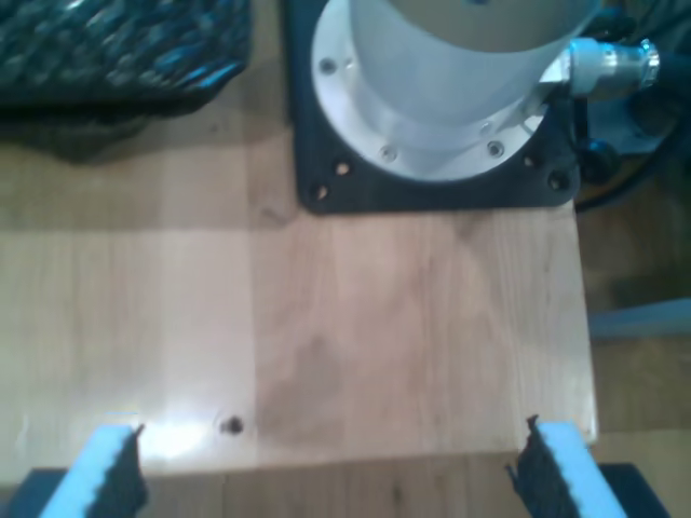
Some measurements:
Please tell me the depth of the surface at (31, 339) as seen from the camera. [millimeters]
318 mm
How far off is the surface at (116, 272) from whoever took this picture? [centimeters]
32.4 cm
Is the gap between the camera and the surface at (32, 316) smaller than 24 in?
yes
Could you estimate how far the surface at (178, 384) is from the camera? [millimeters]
319 mm
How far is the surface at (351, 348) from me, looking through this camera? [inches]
12.9 in
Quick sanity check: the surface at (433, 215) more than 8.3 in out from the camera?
yes
